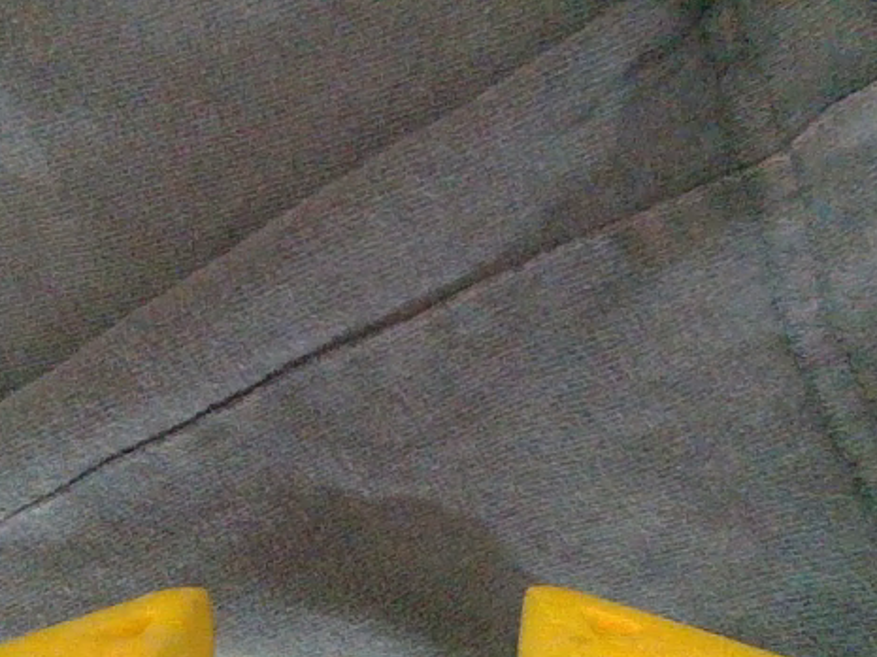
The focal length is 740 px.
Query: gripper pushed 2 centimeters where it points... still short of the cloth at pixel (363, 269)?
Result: yes
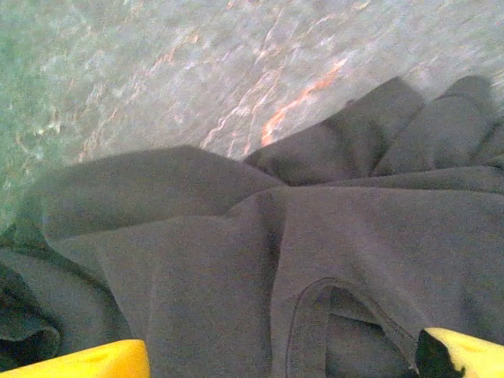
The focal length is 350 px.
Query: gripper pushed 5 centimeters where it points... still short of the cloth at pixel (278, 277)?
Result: yes
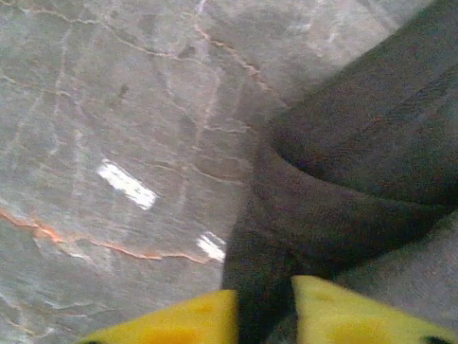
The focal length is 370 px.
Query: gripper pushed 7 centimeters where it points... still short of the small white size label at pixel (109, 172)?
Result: no
